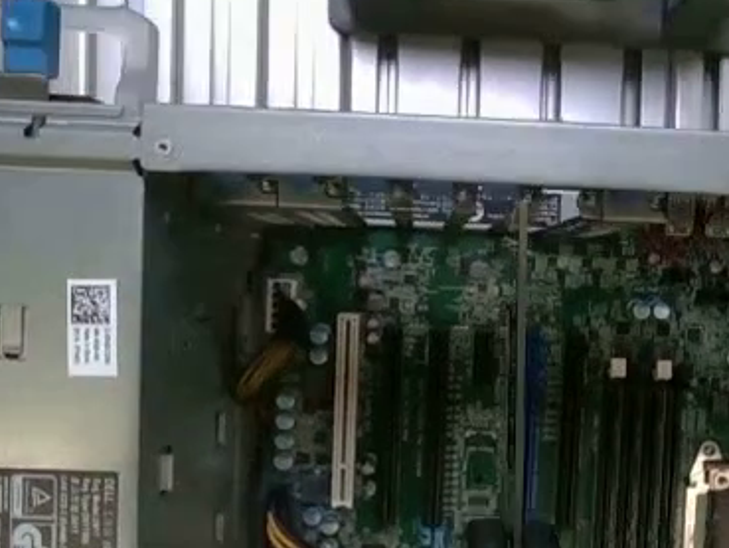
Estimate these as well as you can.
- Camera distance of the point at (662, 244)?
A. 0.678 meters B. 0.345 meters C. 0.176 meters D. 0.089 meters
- B. 0.345 meters
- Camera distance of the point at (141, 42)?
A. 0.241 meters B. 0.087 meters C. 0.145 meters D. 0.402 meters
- A. 0.241 meters
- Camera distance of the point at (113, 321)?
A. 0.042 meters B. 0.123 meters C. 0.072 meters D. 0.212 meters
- D. 0.212 meters
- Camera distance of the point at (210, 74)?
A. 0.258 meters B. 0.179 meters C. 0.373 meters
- C. 0.373 meters
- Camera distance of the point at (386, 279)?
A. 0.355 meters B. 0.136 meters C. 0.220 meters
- A. 0.355 meters
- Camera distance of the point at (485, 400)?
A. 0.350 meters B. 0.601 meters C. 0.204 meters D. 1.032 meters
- A. 0.350 meters
